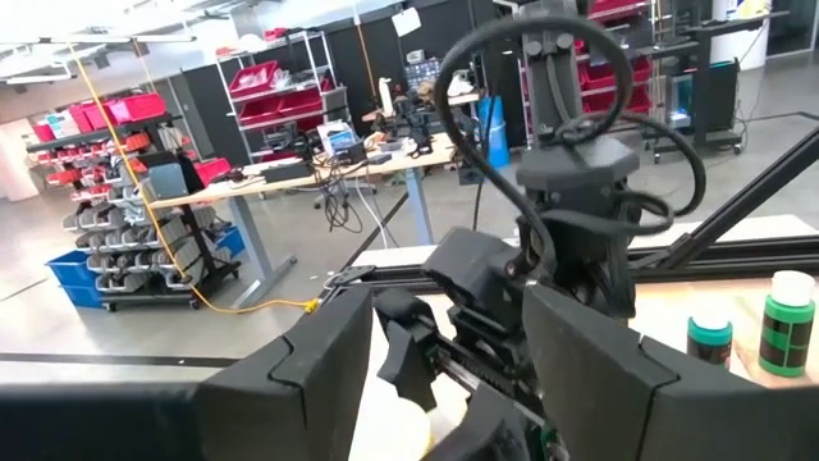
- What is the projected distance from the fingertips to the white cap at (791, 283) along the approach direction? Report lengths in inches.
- 9.2 in
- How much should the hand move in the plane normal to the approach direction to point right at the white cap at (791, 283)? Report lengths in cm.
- right 32.8 cm; down 11.1 cm
